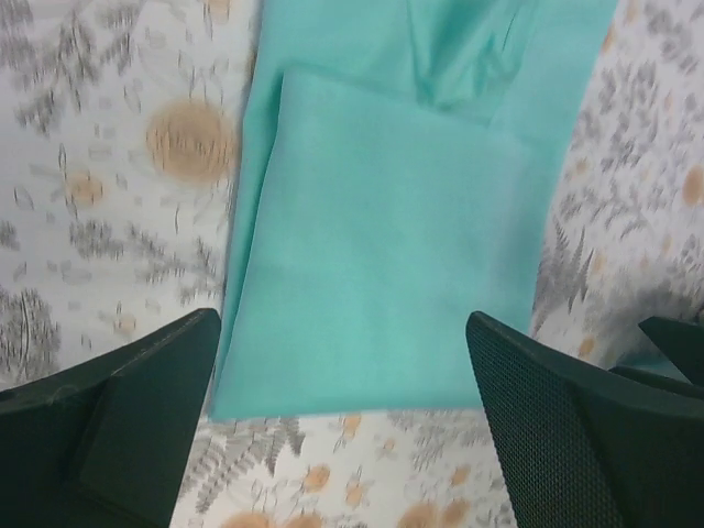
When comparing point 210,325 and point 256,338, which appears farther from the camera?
point 256,338

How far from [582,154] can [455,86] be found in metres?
0.16

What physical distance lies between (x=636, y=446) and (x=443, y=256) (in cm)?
20.7

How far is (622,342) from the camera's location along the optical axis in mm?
437

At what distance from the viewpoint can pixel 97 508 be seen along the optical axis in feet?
0.26

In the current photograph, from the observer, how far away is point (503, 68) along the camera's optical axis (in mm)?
272

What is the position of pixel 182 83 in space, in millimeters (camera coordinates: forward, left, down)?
(200, 75, -86)

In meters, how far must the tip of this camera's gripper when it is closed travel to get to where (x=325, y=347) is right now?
0.10

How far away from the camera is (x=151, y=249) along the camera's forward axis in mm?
208

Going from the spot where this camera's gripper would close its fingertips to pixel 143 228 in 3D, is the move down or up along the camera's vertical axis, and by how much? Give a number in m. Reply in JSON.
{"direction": "up", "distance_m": 0.037}

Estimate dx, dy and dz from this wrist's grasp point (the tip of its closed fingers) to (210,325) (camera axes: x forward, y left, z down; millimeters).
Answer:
(-6, 43, 1)

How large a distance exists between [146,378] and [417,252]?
0.18 metres

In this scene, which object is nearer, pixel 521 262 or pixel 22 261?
pixel 22 261

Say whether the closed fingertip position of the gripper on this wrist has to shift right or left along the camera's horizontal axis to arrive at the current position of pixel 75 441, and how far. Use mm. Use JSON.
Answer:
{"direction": "left", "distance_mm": 44}

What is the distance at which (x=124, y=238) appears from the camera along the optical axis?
0.20 m

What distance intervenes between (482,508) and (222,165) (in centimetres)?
36.2

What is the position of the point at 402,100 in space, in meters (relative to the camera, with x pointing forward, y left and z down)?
(0.242, -0.033, -0.094)

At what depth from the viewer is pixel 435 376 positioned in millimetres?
280

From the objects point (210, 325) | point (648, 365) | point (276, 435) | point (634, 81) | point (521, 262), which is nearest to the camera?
point (210, 325)

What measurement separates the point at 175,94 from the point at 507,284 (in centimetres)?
23.5

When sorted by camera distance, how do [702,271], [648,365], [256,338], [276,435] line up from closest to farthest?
[256,338] < [276,435] < [648,365] < [702,271]

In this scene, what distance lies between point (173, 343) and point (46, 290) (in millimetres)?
119

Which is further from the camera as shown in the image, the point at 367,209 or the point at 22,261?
the point at 367,209

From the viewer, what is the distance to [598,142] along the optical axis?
0.35 meters

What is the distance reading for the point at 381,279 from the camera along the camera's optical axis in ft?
0.82

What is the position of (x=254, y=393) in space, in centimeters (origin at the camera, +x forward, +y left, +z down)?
(23.5, 4.8, 6.8)

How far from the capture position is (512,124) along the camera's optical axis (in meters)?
0.29
